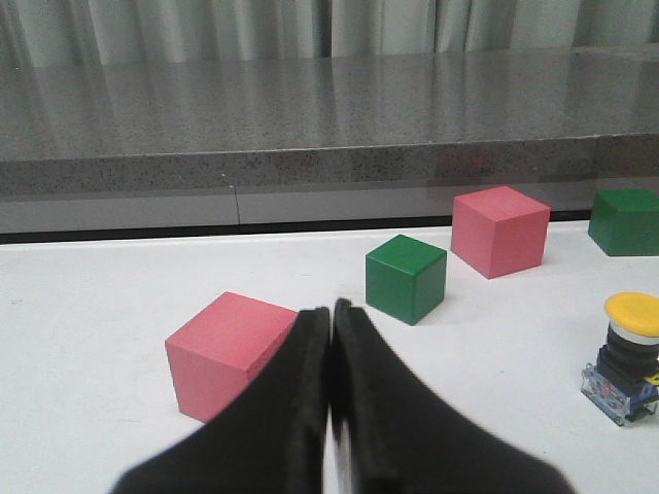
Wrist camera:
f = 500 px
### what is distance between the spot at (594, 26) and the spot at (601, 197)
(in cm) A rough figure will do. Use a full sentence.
The segment joining the spot at (594, 26) and the spot at (601, 197) has a length of 78 centimeters.

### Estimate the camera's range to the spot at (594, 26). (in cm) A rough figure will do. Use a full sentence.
Seen from the camera, the spot at (594, 26) lies at a depth of 110 centimeters.

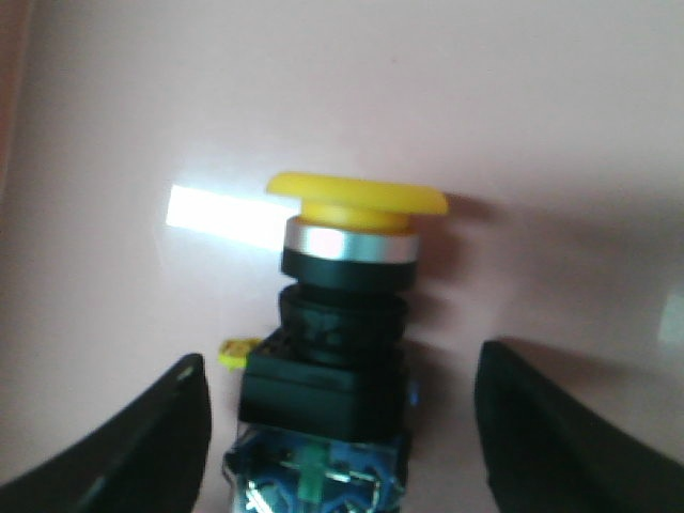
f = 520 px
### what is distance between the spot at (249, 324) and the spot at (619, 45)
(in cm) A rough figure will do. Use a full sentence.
The segment joining the spot at (249, 324) and the spot at (619, 45) has a length of 11 centimeters.

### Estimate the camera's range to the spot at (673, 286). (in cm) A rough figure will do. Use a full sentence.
Seen from the camera, the spot at (673, 286) lies at a depth of 12 centimeters.

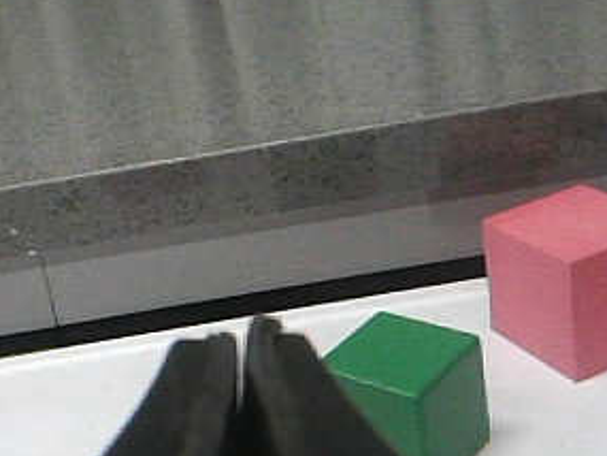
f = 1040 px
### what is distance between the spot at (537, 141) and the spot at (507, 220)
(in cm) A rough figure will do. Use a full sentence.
The segment joining the spot at (537, 141) and the spot at (507, 220) has a length of 6 centimeters.

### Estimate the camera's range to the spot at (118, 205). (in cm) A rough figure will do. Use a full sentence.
Seen from the camera, the spot at (118, 205) lies at a depth of 53 centimeters.

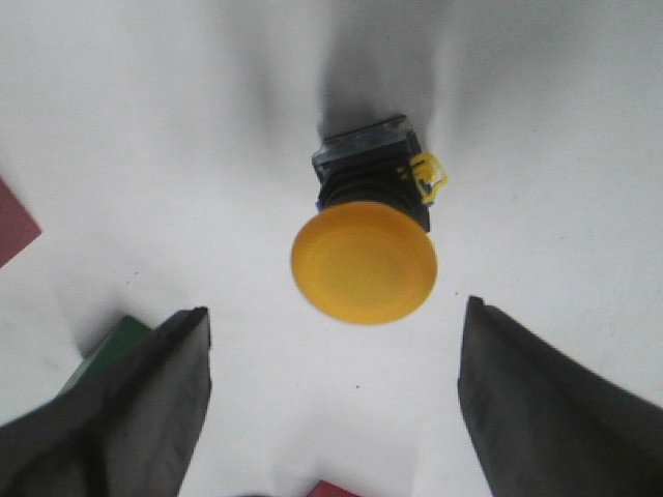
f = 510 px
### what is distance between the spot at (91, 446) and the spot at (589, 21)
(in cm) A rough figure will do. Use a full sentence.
The segment joining the spot at (91, 446) and the spot at (589, 21) has a length of 17 centimeters.

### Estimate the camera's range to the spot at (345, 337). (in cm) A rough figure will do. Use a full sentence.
Seen from the camera, the spot at (345, 337) lies at a depth of 23 centimeters.

